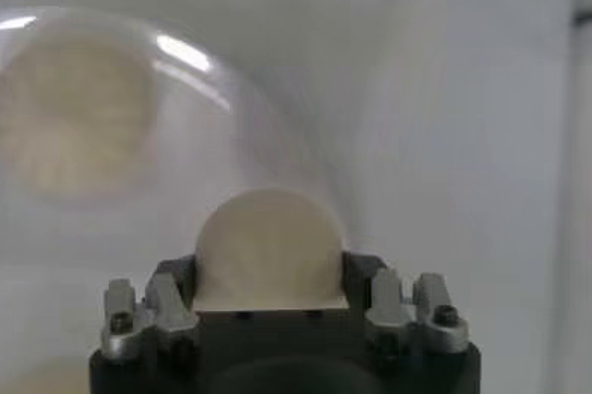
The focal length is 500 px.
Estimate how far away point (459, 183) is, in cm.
33.9
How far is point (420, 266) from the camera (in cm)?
32.7
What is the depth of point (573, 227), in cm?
35.9
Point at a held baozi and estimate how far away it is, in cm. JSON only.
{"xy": [269, 248], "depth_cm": 22.7}
